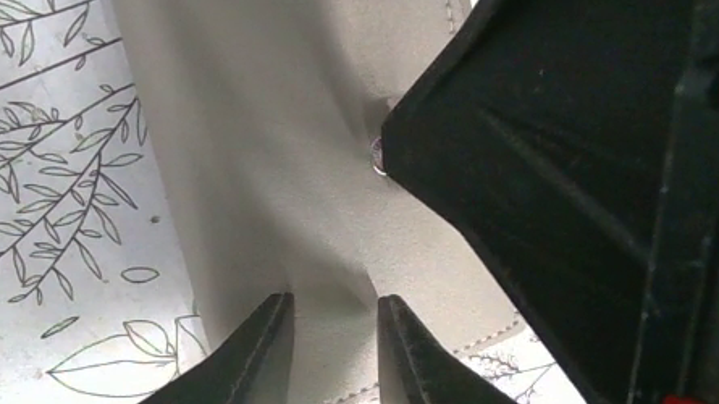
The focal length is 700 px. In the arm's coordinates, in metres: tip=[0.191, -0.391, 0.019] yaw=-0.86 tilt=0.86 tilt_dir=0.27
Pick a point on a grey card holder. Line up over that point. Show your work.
Grey card holder: pixel (293, 12)
Where the gripper would land: (325, 302)
Offset right in the picture ≈ -0.007 m
Offset up in the picture ≈ 0.063 m
Picture right, in the arm's axes = (cos(yaw), sin(yaw)) = (cos(-0.86), sin(-0.86)) = (0.652, -0.758)
Picture up, in the arm's axes = (-sin(yaw), cos(yaw)) = (0.758, 0.652)
Move = offset right × picture right + offset up × picture up = -0.007 × (0.652, -0.758) + 0.063 × (0.758, 0.652) = (0.043, 0.046) m
New position = tip + move = (0.191, -0.391) + (0.043, 0.046) = (0.234, -0.345) m
Distance to move = √(0.043² + 0.046²) = 0.063 m
Already lined up (within 0.02 m)? 0.063 ≥ 0.02, so no
